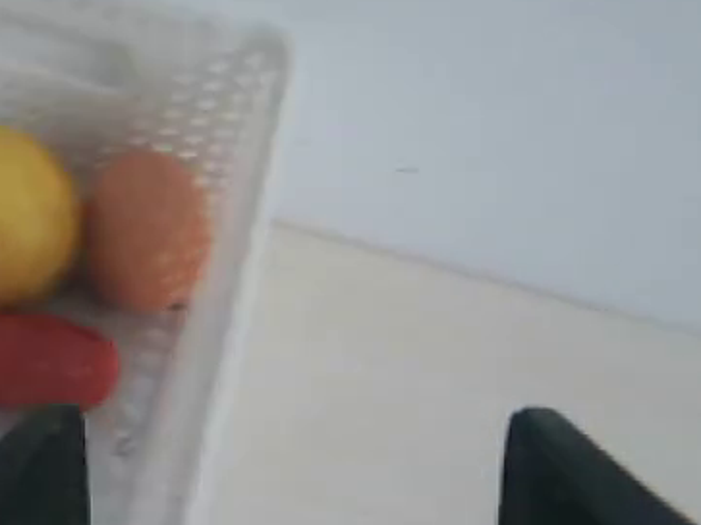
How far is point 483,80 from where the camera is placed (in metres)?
0.294

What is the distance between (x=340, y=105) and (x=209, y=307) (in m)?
0.095

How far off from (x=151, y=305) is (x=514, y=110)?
0.131m

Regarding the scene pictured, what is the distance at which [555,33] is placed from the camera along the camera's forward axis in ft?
0.911

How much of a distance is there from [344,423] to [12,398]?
0.107 m

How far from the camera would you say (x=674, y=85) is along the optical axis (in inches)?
11.42

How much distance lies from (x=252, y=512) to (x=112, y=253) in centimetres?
8.9

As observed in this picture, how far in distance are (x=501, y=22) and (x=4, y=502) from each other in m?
0.222

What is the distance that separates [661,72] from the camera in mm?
286

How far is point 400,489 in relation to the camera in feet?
1.024

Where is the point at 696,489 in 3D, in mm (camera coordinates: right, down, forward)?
(121, 79, 352)

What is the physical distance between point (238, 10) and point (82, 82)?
0.195ft

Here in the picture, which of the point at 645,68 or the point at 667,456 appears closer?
the point at 645,68

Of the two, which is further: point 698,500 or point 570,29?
point 698,500

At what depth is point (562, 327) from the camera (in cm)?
37.3

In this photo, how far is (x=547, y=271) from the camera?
36.6 centimetres

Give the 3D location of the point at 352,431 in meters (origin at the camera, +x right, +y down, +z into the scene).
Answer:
(0.000, 0.056, 0.318)

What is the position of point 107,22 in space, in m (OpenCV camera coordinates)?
(-0.073, -0.073, 0.281)

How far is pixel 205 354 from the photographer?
0.738 feet

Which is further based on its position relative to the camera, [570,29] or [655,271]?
[655,271]

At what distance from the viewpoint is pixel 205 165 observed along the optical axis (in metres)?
0.316
